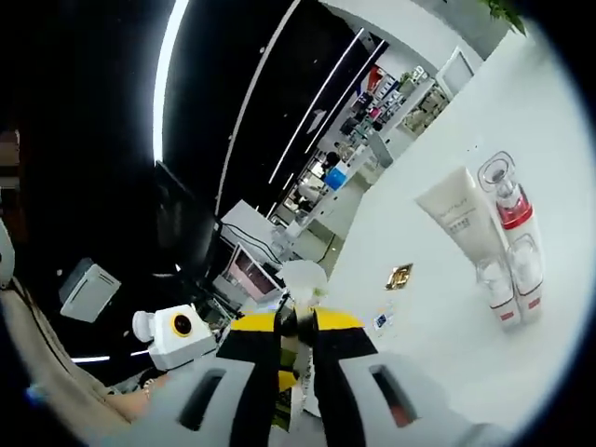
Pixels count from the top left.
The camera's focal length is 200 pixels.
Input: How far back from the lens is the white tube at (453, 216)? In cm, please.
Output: About 13.1 centimeters
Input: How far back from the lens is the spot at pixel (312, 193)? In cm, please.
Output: About 478.5 centimeters
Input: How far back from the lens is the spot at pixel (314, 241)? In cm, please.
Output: About 402.5 centimeters
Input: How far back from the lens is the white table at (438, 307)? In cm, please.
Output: About 22.5 centimeters
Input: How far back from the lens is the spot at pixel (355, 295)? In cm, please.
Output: About 50.2 centimeters
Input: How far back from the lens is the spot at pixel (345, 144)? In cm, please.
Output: About 489.1 centimeters
